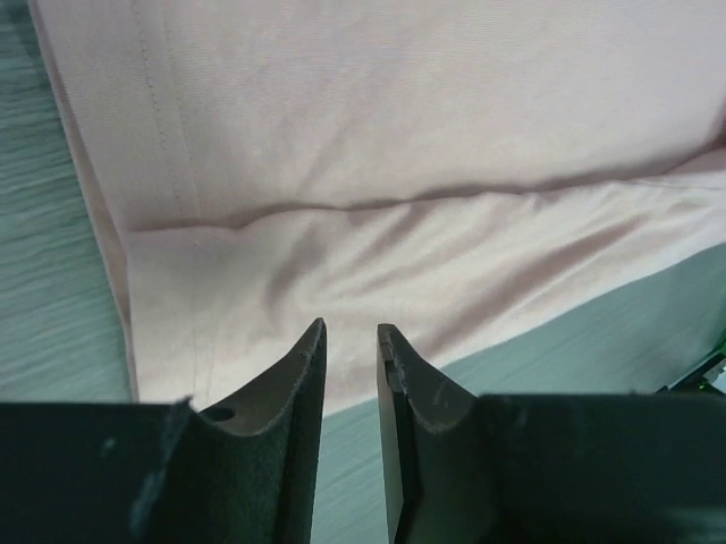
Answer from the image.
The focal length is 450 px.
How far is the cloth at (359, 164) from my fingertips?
approx 6.3 cm
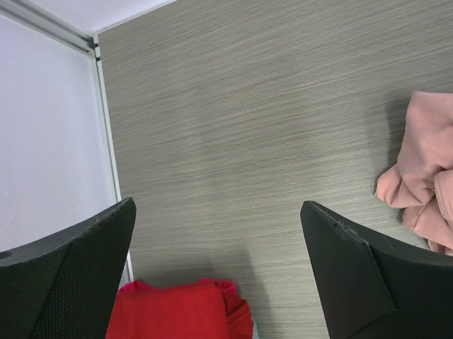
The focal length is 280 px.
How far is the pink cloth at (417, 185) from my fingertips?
approx 30.9 cm
